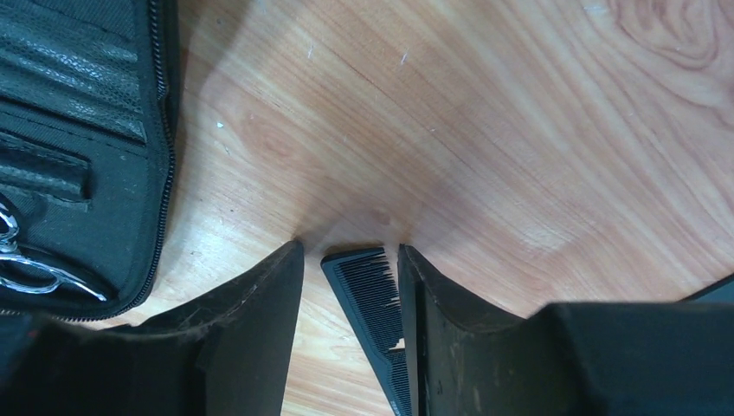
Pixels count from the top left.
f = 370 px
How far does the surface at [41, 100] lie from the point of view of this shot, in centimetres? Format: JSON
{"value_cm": 10.4}
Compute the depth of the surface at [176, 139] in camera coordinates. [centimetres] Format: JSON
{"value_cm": 11.8}
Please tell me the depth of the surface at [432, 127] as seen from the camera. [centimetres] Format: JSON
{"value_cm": 11.6}
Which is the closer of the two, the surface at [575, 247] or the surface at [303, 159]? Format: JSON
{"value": "surface at [303, 159]"}
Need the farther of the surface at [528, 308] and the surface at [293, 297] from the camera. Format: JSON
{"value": "surface at [528, 308]"}
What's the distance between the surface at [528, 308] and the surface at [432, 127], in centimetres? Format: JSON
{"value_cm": 11.0}
